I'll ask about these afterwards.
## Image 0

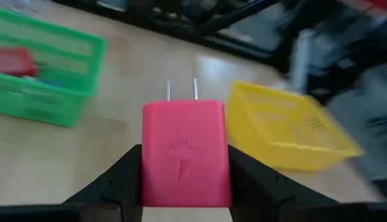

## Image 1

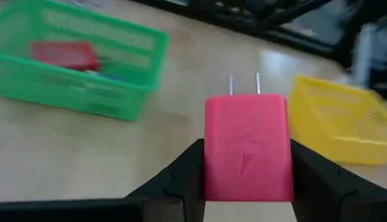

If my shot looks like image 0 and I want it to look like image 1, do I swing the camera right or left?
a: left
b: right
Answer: a
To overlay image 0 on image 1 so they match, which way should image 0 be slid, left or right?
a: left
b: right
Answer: b
